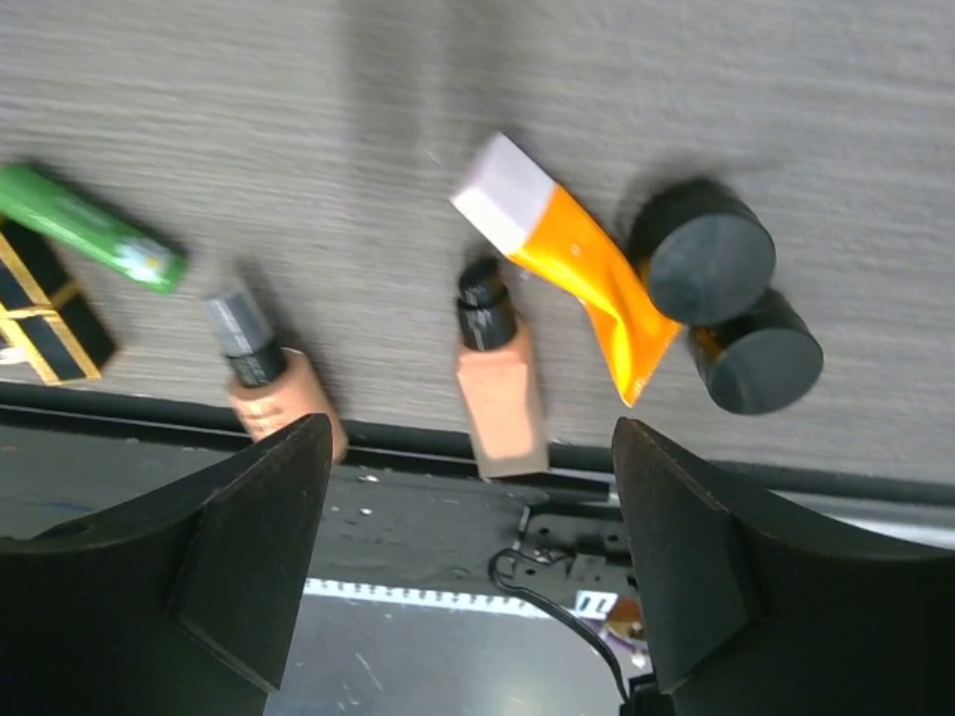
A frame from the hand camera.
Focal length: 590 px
<question>Should I tell a person facing the camera to turn to their right from the orange white-capped tube located at x=509, y=197 to find the black round compact located at x=702, y=252?</question>
<answer>no</answer>
<question>Would you agree or disagree that, from the camera's view, the beige black-capped foundation bottle located at x=273, y=387 is not on the gripper's left?</question>
<answer>disagree</answer>
<question>Which half of the photo would you search to find the black box located at x=48, y=319, left or right?</question>
<answer>left</answer>
<question>So that the arms' paths don't cross, which object should the left-hand arm in the image handle, the beige black-capped foundation bottle located at x=273, y=387 or the black round compact located at x=702, y=252?</question>
<answer>the beige black-capped foundation bottle</answer>
<question>If you kept only the pixel columns with index below width / 2, would the black box located at x=48, y=319 still be visible?</question>
<answer>yes</answer>
